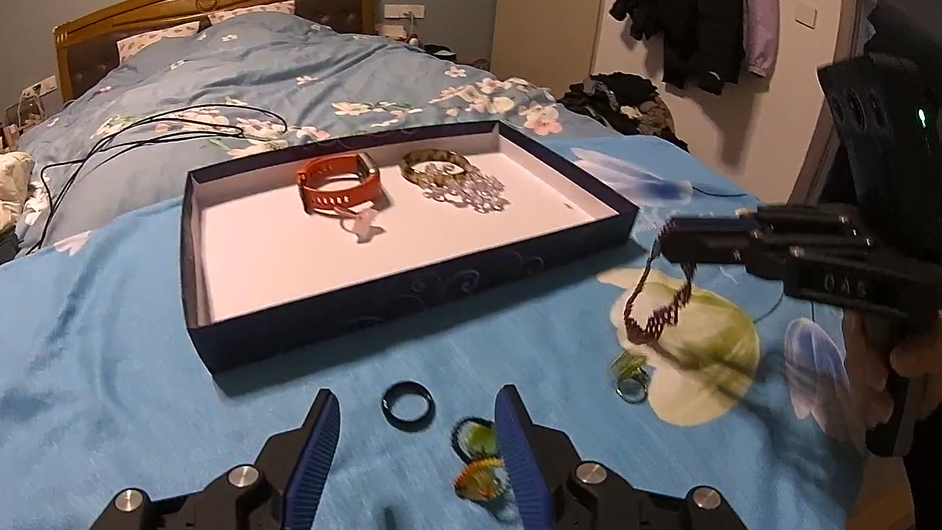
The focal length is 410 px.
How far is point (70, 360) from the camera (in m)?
0.166
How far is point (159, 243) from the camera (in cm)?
25.4
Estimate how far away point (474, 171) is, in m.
0.324
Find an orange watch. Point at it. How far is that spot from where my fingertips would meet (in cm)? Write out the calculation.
Where the fingertips would meet: at (415, 399), depth ≈ 13.1 cm
Orange watch: at (316, 198), depth ≈ 27.8 cm
Ahead = object depth − fingertip depth = 27.8 − 13.1 = 14.7 cm
Right of the fingertips ≈ -7.1 cm
Down from the fingertips ≈ -10.2 cm
Distance = √(ahead² + right² + down²) = √(14.7² + (-7.1)² + (-10.2)²) = 19.2 cm
